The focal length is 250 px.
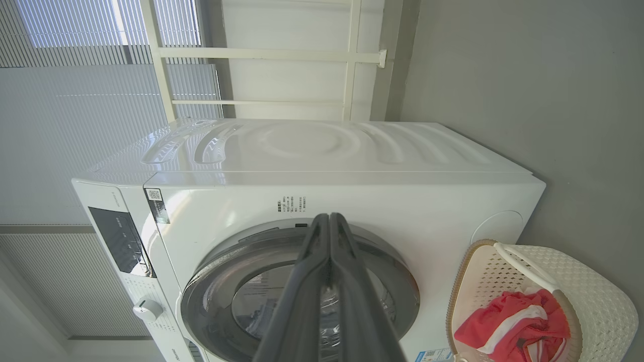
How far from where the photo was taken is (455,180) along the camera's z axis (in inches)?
15.78

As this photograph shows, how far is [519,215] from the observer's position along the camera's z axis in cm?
43.6

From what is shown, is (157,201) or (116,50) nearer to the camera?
(157,201)

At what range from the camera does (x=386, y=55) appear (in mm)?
985

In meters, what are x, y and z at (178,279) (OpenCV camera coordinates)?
(-0.255, 0.177, 0.436)

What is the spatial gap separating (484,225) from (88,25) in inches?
58.60

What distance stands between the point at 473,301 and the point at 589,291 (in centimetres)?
25.2

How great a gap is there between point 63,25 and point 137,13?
321mm

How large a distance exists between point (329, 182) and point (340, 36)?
87.2cm

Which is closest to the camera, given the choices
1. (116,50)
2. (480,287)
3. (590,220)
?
(590,220)

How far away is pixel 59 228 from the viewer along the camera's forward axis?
131.7 centimetres

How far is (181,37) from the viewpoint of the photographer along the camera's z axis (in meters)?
0.94

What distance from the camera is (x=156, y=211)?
372 millimetres

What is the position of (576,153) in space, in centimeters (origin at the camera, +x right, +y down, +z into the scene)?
(41.0, -4.5, 37.6)

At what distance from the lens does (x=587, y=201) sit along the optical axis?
0.36 meters

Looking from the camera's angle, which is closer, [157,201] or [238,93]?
[157,201]

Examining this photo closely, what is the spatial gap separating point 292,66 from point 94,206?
0.88 metres

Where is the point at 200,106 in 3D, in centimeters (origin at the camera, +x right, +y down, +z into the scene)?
(-51.9, -32.5, 105.5)

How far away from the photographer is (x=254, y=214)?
395mm

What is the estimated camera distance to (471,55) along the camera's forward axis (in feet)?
2.07

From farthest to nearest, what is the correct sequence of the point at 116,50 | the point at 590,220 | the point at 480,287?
the point at 116,50, the point at 480,287, the point at 590,220

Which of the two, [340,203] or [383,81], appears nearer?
[340,203]

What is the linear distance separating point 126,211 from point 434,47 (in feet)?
3.13
